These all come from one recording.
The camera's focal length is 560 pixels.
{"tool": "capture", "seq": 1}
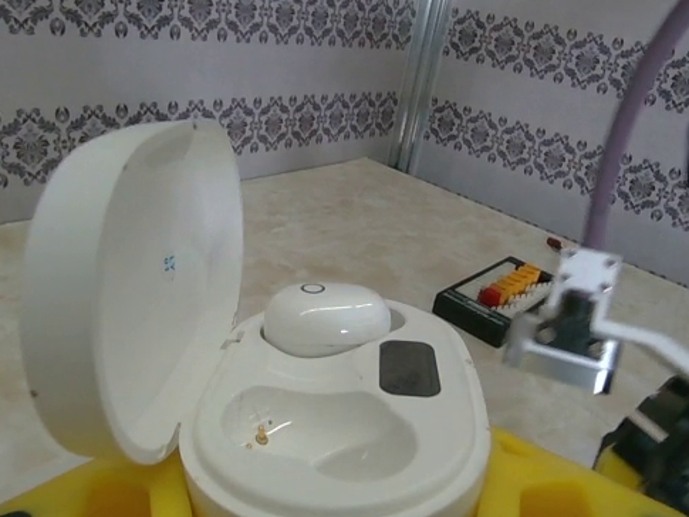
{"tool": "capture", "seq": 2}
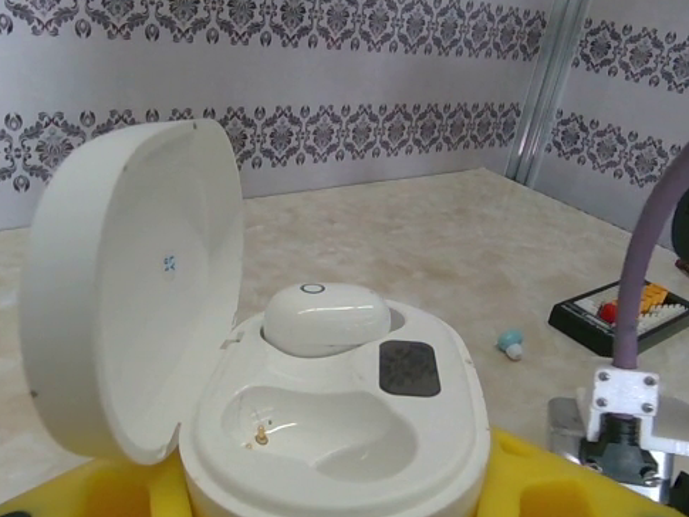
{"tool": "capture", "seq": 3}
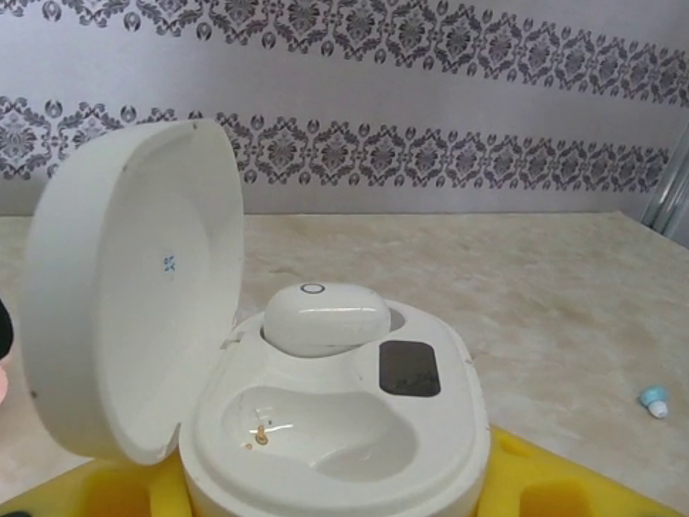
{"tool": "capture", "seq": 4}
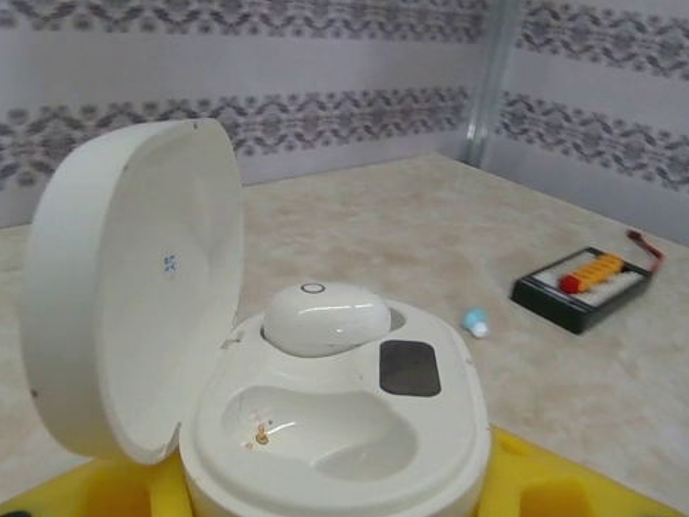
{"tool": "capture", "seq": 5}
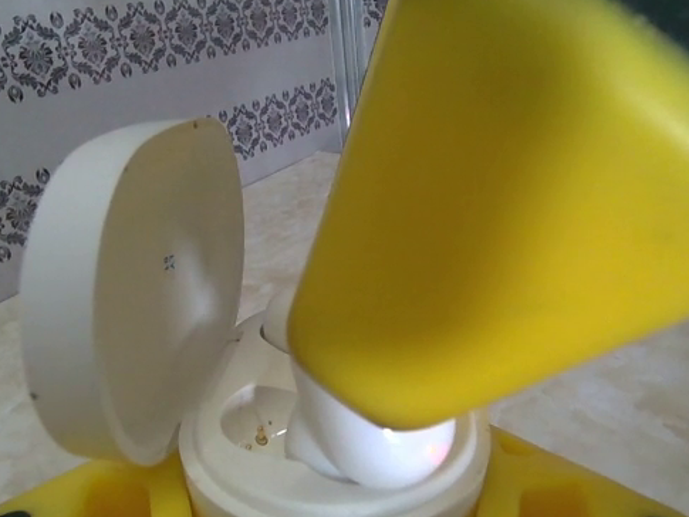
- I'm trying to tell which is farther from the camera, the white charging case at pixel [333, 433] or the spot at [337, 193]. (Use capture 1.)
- the spot at [337, 193]
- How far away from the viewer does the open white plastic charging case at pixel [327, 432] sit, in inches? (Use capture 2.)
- about 2.8 in
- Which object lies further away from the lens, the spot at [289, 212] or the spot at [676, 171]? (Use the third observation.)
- the spot at [676, 171]
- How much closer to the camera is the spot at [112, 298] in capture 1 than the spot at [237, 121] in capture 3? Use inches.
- 18.3 in
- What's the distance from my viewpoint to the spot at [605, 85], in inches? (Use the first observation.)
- about 28.3 in
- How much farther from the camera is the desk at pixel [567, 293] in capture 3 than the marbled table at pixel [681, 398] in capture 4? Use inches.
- 7.2 in
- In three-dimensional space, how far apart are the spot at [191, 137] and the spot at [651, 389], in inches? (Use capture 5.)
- about 13.3 in
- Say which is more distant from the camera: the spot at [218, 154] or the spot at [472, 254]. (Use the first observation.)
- the spot at [472, 254]
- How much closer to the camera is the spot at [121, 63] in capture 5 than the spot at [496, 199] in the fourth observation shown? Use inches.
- 6.3 in
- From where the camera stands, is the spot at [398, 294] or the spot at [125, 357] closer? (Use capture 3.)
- the spot at [125, 357]
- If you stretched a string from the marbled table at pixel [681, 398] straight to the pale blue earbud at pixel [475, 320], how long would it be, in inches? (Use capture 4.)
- about 5.9 in
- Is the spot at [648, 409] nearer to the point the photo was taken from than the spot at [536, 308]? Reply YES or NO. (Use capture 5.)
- NO
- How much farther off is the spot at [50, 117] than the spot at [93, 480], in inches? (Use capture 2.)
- about 16.1 in
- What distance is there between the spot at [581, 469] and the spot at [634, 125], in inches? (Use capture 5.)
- about 2.1 in
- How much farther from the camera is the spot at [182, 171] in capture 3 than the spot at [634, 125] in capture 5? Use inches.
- 2.0 in
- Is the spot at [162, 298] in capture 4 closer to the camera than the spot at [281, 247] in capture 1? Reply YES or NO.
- YES
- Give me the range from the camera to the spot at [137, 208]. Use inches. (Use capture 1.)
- about 2.9 in
